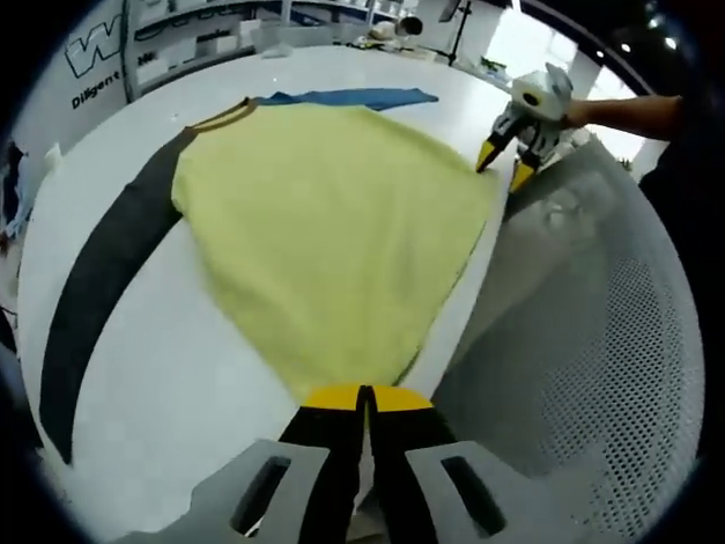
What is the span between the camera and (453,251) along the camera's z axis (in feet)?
0.684

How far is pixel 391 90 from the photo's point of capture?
0.464m

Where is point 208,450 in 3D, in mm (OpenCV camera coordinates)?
(-94, 107, 96)

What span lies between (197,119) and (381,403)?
0.484 metres

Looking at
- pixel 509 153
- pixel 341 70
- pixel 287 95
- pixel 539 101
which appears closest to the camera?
pixel 539 101

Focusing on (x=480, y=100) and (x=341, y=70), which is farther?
(x=480, y=100)

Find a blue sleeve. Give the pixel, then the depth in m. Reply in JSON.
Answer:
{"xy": [348, 98], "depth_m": 0.380}

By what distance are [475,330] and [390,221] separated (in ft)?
0.385

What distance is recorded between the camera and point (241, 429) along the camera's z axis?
110 millimetres

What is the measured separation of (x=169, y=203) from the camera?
18.4cm

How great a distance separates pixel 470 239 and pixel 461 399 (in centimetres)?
14.9

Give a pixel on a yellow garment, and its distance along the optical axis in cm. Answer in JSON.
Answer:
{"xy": [331, 217], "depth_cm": 20.5}

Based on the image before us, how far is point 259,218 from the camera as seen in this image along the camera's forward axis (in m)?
0.191

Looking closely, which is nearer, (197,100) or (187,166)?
(187,166)

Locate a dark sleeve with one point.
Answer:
(94, 298)

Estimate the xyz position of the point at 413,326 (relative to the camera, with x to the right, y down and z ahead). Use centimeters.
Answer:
(3.5, 3.8, 16.4)

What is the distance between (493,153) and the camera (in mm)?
285

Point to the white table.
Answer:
(169, 390)

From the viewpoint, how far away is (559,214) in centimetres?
21.2

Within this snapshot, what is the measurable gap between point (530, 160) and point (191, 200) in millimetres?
401

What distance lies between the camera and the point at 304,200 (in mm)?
210
